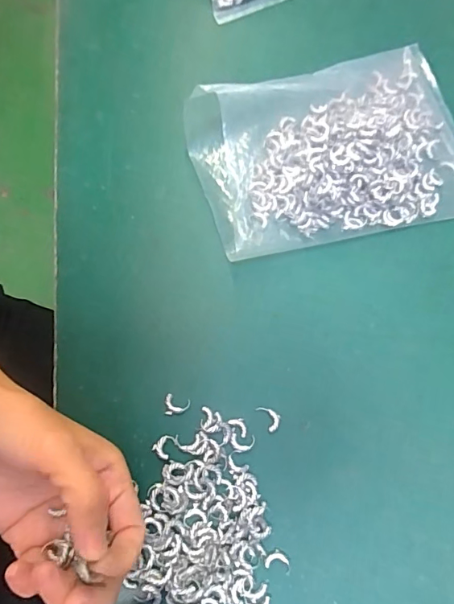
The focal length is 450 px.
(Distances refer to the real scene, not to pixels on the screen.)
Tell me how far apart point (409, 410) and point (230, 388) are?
11.5 centimetres

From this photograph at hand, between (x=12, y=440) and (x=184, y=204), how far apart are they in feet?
0.64

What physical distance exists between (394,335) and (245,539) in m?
0.16

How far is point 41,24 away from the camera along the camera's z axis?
1358mm

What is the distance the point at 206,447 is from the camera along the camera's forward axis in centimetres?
27.2

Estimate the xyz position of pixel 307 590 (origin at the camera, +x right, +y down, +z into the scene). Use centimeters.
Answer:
(4.7, 16.8, 25.1)

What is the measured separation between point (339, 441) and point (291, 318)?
8.4cm

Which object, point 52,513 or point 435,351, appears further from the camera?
point 435,351

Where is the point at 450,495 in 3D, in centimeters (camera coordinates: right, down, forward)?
(13.7, 11.9, 26.9)

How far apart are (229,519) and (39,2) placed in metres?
1.58

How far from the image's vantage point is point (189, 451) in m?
0.27

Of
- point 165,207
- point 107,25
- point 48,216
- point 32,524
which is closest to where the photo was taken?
point 32,524

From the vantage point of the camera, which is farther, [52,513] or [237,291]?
[237,291]

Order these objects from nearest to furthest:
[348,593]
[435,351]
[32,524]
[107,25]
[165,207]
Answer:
[32,524] → [348,593] → [435,351] → [165,207] → [107,25]

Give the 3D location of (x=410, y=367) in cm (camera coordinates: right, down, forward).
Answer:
(12.1, 4.3, 29.4)

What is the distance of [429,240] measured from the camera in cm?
32.0

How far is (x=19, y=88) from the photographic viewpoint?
130.5 cm

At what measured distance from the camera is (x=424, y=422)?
282 mm

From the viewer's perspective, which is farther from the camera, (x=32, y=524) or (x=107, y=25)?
(x=107, y=25)

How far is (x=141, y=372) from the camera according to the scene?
290 mm

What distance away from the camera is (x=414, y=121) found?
1.139ft

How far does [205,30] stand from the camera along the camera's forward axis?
0.38 metres

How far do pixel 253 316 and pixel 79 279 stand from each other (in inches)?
4.69
